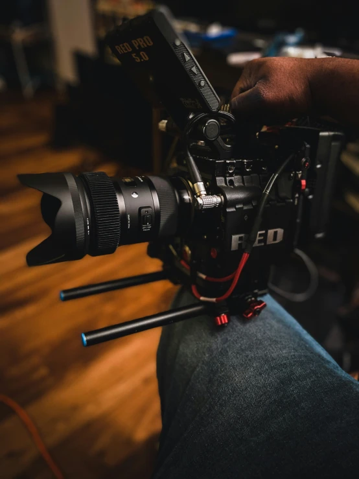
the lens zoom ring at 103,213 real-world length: 3.3 in
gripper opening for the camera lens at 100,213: 3.2 in
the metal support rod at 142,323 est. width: 0.5 in
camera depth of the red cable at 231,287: 22.2 in
